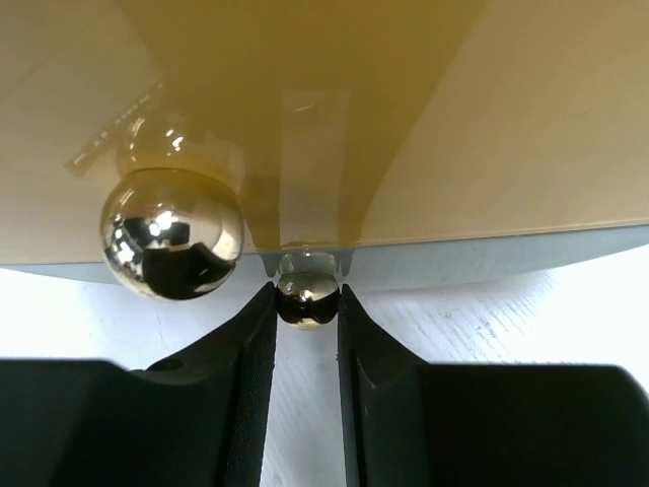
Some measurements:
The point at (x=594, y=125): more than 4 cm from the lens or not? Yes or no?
Yes.
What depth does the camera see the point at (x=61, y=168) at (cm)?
9.2
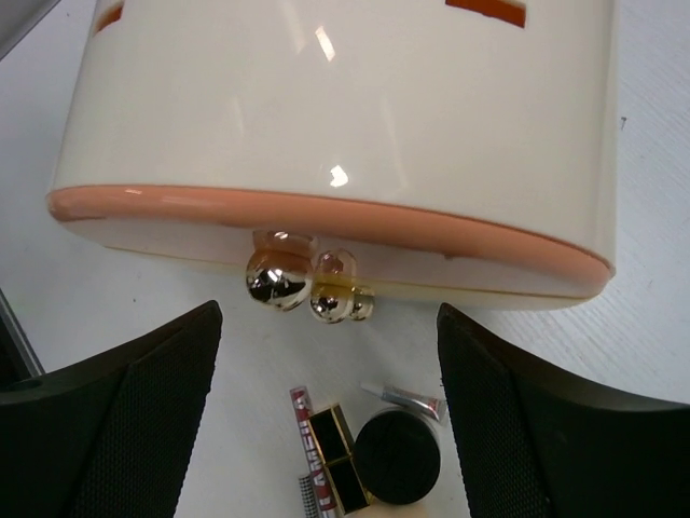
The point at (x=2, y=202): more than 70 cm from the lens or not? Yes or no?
No.
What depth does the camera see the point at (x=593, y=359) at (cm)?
30.1
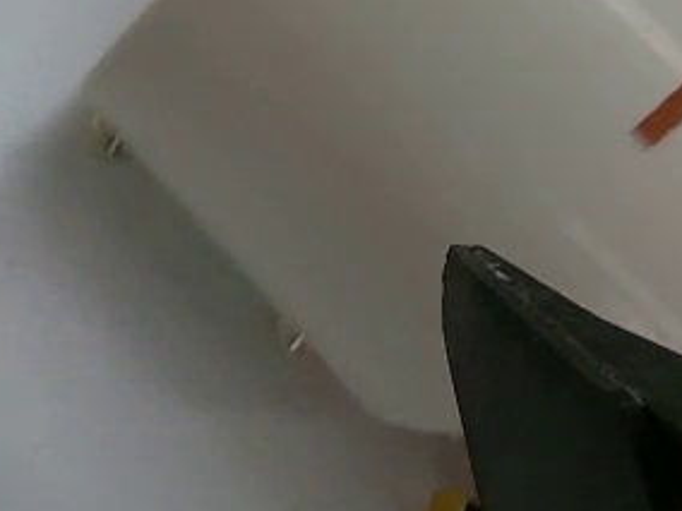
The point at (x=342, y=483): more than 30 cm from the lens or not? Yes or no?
Yes.
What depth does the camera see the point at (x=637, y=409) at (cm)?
8.7
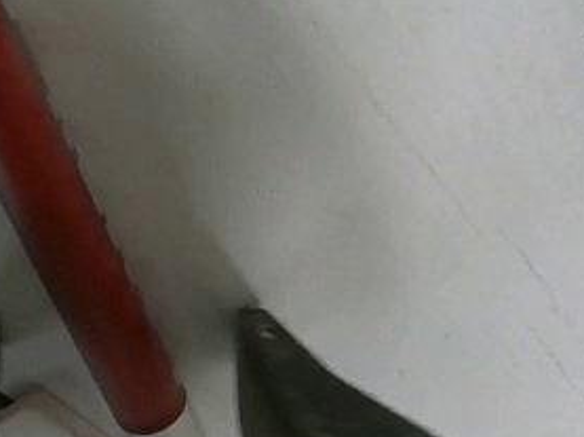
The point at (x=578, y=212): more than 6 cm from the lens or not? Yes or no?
Yes.
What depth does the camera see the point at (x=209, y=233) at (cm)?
13.3
